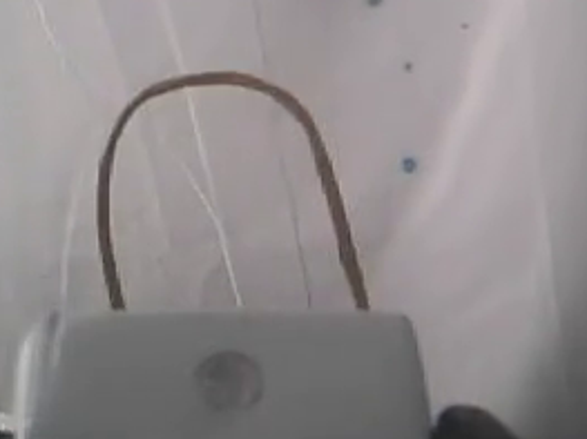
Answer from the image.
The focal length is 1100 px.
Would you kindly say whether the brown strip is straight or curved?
Curved into an arch

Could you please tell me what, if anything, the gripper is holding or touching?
It isn't clear from this view whether the gripper is holding or touching anything.

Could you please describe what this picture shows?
A brown, arched loop like a handle rises behind a pale grey object with a round mark, against a creased whitish surface with a few bluish dots.

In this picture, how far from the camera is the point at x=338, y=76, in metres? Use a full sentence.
From the viewpoint of this photo, the point at x=338, y=76 is 0.63 metres away.

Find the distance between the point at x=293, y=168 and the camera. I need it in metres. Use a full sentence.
The point at x=293, y=168 sits 0.68 metres from the camera.

